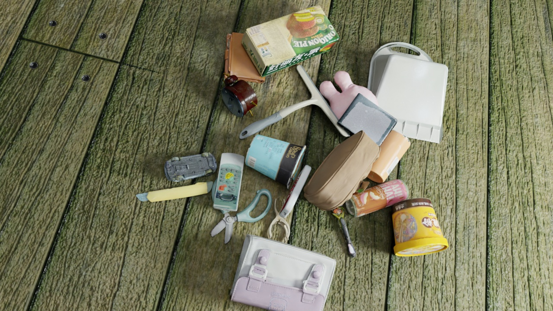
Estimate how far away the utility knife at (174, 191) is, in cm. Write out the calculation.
Opposite edges: (138, 199), (212, 186)
Real size across the line of sight ≈ 17.2 cm
Apparent size = √((212 - 138)² + (199 - 186)²) = 75 px
Focal length ≈ 400 px
Depth = focal length × real size / apparent size = 400 × 17.2 / 75 = 91.7 cm
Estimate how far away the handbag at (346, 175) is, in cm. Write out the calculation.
Opposite edges: (369, 137), (315, 206)
Real size across the line of sight ≈ 20.3 cm
Apparent size = √((369 - 315)² + (206 - 137)²) = 88 px
Depth = focal length × real size / apparent size = 400 × 20.3 / 88 = 92.3 cm
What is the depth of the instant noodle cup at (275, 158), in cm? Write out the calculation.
Opposite edges: (247, 151), (300, 169)
Real size across the line of sight ≈ 13.1 cm
Apparent size = √((300 - 247)² + (169 - 151)²) = 56 px
Depth = focal length × real size / apparent size = 400 × 13.1 / 56 = 93.6 cm
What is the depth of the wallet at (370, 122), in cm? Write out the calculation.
Opposite edges: (347, 107), (386, 136)
Real size across the line of sight ≈ 11.8 cm
Apparent size = √((386 - 347)² + (136 - 107)²) = 49 px
Depth = focal length × real size / apparent size = 400 × 11.8 / 49 = 96.3 cm
